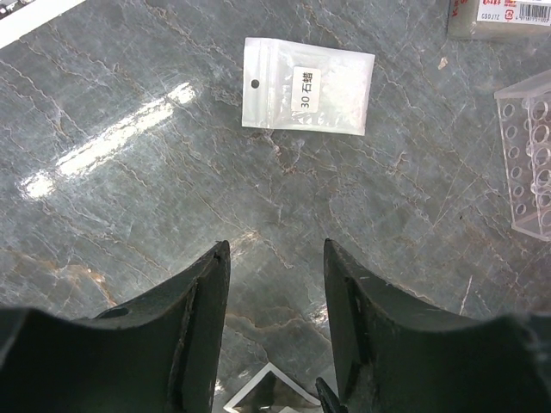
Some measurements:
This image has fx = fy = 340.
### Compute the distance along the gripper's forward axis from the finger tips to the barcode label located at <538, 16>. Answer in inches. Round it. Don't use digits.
Seven inches.

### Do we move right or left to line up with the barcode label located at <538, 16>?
Right.

